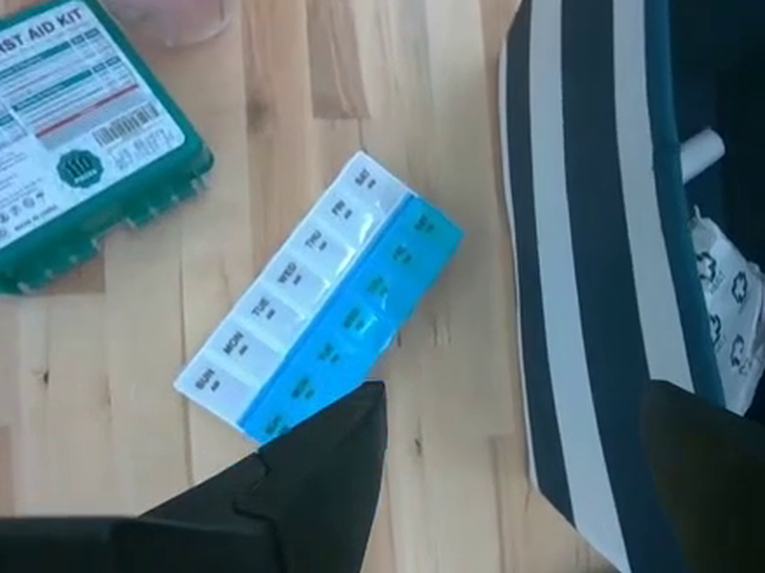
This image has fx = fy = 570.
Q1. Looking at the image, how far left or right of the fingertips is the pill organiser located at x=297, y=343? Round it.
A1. Roughly 11 centimeters left for the pill organiser located at x=297, y=343.

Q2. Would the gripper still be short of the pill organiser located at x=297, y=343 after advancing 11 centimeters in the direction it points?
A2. yes

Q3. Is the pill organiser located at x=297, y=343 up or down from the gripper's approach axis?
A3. For pointing at the pill organiser located at x=297, y=343, the required vertical shift in the end effector's frame is down.

